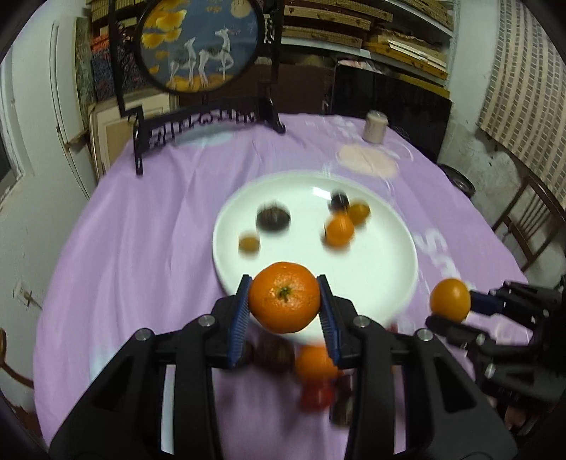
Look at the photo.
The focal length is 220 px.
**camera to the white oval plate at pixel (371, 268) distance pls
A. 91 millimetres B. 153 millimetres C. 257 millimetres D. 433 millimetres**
C.

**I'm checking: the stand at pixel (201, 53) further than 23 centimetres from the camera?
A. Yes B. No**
A.

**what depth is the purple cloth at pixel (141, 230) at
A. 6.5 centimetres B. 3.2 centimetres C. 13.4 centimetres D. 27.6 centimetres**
D.

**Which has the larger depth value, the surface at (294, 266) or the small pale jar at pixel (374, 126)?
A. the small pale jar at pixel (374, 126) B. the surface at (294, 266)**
A.

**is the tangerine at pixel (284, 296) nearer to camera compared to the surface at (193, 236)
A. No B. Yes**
B.

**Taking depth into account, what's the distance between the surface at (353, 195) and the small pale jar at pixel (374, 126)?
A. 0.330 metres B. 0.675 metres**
A.

